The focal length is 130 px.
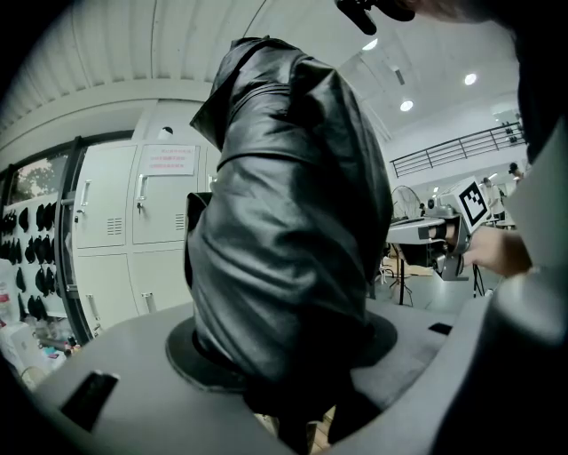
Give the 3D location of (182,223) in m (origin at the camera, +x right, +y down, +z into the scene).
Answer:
(-0.392, -0.016, 0.446)

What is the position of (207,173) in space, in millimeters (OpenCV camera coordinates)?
(-332, -234, 512)

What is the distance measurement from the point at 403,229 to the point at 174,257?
25.62 inches

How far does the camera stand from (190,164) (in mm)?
474

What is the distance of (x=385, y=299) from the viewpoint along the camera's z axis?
59.48 inches

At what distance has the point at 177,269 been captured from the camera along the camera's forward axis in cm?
41.6

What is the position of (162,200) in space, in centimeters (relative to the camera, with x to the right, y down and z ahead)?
(-46.7, -10.6, 40.9)

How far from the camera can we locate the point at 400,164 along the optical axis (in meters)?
3.928

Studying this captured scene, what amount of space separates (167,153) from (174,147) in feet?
0.141

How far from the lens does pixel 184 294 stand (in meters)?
0.414

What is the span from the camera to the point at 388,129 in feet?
11.963

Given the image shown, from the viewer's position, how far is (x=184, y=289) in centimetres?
41.8

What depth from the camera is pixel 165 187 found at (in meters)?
0.417

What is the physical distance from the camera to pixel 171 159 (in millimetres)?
430
